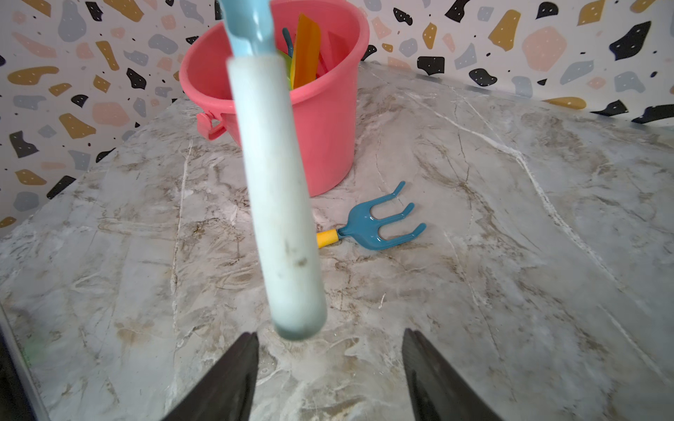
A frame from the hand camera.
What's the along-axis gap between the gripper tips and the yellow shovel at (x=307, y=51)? ~27.5 centimetres
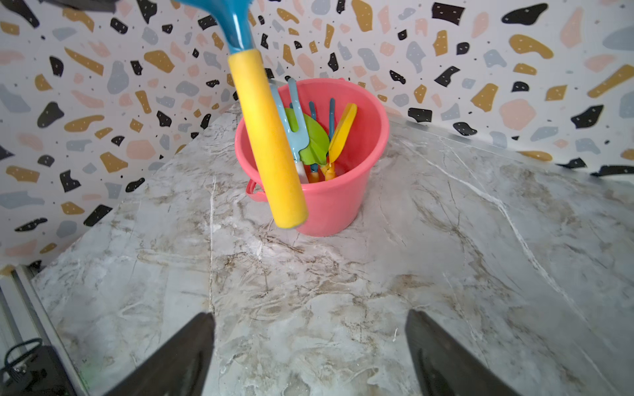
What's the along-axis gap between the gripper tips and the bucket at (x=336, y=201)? ~19.9 centimetres
